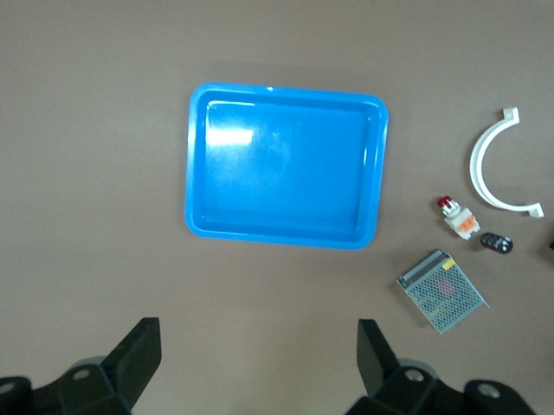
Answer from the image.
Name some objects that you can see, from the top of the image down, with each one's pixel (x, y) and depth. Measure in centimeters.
- white curved handle: [511, 115]; 56.7 cm
- blue plastic tray: [284, 165]; 60.1 cm
- metal power supply: [437, 285]; 59.1 cm

